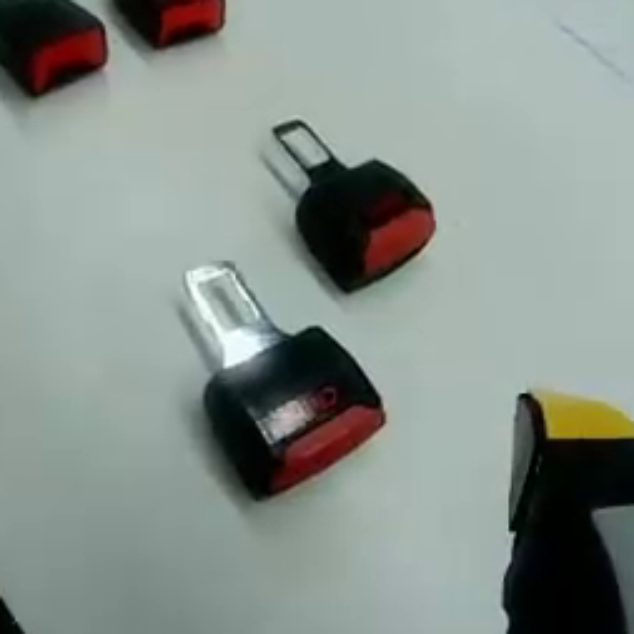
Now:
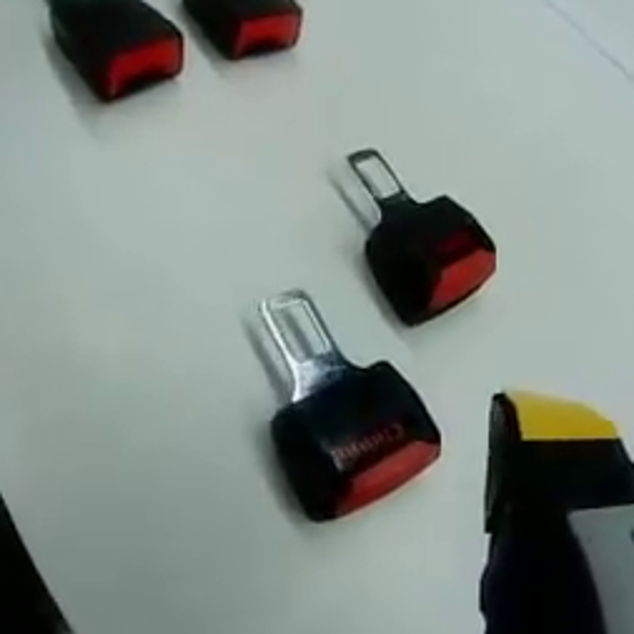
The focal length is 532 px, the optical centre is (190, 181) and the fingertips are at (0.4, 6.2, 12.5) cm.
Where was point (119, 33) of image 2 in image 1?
[43, 30]
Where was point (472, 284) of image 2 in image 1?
[411, 246]
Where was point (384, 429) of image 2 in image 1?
[318, 396]
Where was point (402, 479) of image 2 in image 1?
[344, 449]
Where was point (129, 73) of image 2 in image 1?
[53, 67]
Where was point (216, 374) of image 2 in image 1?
[148, 351]
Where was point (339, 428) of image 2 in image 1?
[270, 397]
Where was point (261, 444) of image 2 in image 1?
[194, 418]
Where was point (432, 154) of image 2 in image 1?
[366, 123]
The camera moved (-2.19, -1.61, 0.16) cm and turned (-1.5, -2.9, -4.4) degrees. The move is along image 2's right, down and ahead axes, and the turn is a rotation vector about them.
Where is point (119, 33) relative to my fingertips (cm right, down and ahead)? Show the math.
In image 1: (43, 30)
Lens distortion: too large to triangulate
Estimated depth ≈ 26.6 cm
Right of the camera ≈ -3.7 cm
Down from the camera ≈ -7.6 cm
From the fingertips = (right, down, depth) - fingertips = (-3.7, -7.6, 26.6) - (0.4, 6.2, 12.5) = (-4.1, -13.8, 14.1) cm
Between the fingers? no
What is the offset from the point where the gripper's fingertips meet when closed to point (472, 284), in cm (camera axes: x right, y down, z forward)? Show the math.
In image 1: (411, 246)
Lens distortion: too large to triangulate
Estimated depth ≈ 21.6 cm
Right of the camera ≈ 12.9 cm
Down from the camera ≈ 4.7 cm
From the fingertips = (right, down, depth) - fingertips = (12.9, 4.7, 21.6) - (0.4, 6.2, 12.5) = (12.5, -1.5, 9.1) cm
Between the fingers? no
